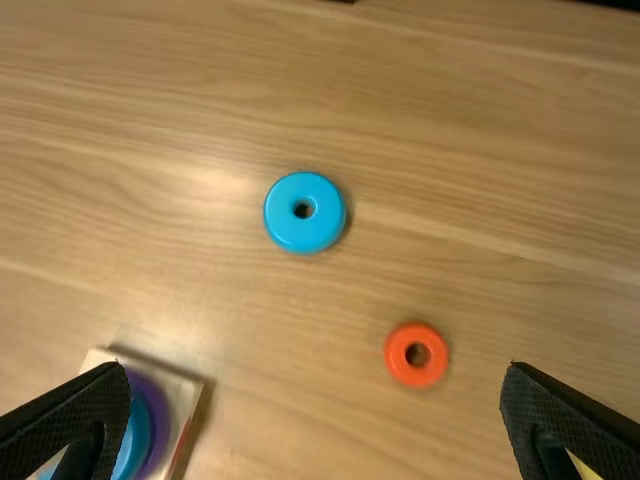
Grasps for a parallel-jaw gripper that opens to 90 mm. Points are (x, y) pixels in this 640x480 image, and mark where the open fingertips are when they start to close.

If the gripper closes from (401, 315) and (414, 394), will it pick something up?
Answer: Yes

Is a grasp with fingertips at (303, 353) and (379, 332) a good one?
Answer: No

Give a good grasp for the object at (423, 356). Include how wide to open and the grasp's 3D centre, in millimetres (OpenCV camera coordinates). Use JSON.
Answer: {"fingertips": [[402, 398], [423, 309]], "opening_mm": 63, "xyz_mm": [69, 78, 270]}

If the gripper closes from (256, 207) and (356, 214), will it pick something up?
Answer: Yes

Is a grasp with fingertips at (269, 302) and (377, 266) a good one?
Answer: No

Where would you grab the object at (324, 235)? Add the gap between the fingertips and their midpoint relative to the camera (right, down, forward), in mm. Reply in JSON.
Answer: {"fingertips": [[253, 230], [357, 202]], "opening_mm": 83, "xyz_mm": [-6, -19, 297]}

